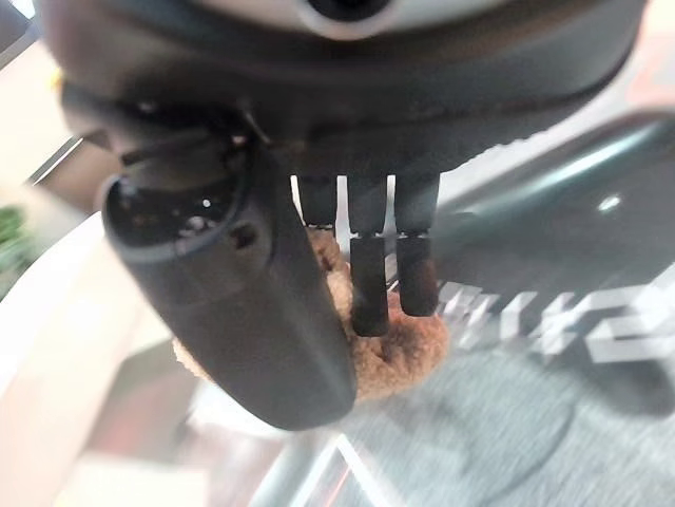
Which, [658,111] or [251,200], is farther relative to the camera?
[658,111]

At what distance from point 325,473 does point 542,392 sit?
10.2 cm

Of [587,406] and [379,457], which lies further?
[379,457]

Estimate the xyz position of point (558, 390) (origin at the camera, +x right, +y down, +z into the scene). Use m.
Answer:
(0.082, 0.047, 0.117)

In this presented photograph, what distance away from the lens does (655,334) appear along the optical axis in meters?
0.11

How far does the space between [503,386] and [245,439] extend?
14.7cm

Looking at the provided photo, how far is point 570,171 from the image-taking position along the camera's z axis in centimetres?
16.9

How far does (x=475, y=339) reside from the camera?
14.3 centimetres

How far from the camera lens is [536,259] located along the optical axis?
0.491 feet

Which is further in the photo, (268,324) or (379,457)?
(379,457)

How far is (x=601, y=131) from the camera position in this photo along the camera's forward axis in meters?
0.17

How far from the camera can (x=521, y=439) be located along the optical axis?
0.12 metres

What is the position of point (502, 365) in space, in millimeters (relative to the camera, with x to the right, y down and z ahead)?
(69, 42, 132)

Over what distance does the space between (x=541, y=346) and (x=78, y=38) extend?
157 mm

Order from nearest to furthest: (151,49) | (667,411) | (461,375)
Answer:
(151,49), (667,411), (461,375)

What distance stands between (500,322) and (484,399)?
3.4 centimetres

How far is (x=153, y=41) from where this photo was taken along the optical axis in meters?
0.04

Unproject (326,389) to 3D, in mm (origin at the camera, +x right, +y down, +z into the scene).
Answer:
(-3, 30, 75)

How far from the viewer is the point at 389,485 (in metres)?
0.13

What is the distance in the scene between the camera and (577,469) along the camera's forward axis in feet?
0.34

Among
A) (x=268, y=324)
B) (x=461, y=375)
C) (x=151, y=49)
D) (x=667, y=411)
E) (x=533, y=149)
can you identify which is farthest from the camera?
(x=533, y=149)

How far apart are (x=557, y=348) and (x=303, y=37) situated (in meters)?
0.14
